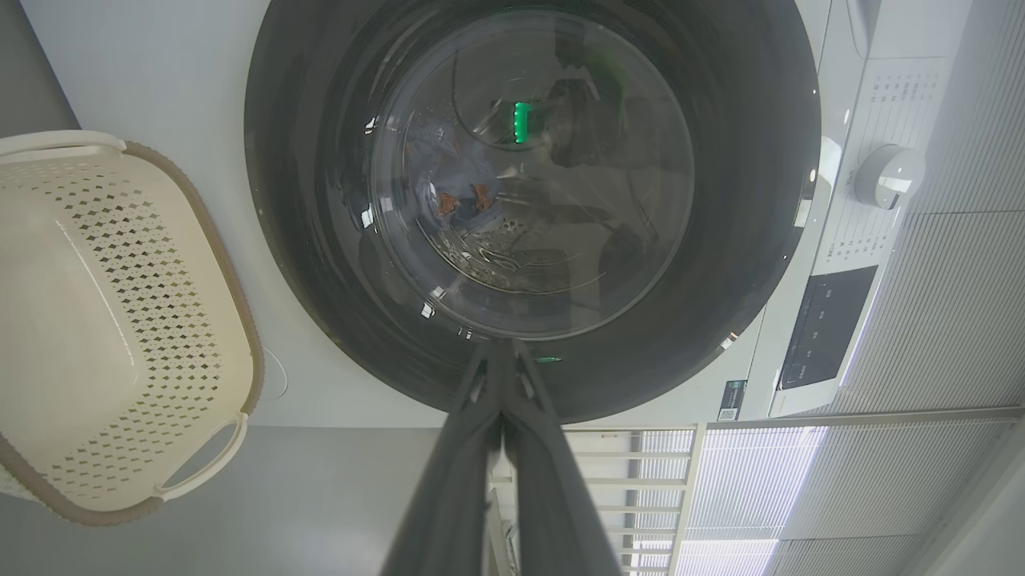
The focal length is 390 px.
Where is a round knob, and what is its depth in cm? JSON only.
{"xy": [891, 173], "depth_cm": 32.7}
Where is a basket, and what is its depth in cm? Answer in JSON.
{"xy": [133, 358], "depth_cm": 42.8}
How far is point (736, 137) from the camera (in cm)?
30.6
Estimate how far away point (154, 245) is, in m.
0.391
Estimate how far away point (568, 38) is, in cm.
31.1
